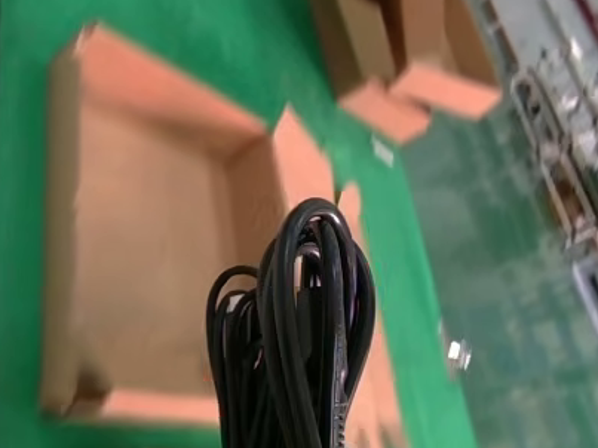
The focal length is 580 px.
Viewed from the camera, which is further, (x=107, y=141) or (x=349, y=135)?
(x=349, y=135)

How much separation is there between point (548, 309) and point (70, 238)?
4.109 meters

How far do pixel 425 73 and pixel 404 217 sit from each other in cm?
18.9

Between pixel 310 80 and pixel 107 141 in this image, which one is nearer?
pixel 107 141

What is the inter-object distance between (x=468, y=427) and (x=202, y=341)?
0.419 metres

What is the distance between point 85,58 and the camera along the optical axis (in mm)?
395

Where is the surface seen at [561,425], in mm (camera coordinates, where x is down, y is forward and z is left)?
(1156, 3247, -1510)

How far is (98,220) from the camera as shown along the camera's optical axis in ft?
1.263

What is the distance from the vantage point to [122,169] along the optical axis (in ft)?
1.380

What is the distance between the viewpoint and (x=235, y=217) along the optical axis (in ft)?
1.630

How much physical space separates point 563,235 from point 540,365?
172.9 centimetres

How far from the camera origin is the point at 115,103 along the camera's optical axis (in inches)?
17.12

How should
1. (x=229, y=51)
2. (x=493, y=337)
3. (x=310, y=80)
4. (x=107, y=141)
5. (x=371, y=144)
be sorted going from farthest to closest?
(x=493, y=337) > (x=371, y=144) > (x=310, y=80) > (x=229, y=51) > (x=107, y=141)

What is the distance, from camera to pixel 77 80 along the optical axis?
1.156ft

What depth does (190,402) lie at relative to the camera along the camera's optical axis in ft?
1.020

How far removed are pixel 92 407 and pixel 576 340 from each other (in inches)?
173.71

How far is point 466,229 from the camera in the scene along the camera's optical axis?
3306mm

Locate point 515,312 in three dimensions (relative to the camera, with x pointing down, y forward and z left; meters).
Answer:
(0.522, 3.389, -1.276)

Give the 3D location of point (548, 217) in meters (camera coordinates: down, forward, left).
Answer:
(-0.053, 4.915, -2.108)

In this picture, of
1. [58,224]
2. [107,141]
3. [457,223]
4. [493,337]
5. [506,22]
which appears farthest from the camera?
[506,22]

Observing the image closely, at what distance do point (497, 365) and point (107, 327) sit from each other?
110.11 inches

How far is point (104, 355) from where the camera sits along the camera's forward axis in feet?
1.132

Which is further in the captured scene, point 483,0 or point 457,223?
point 483,0
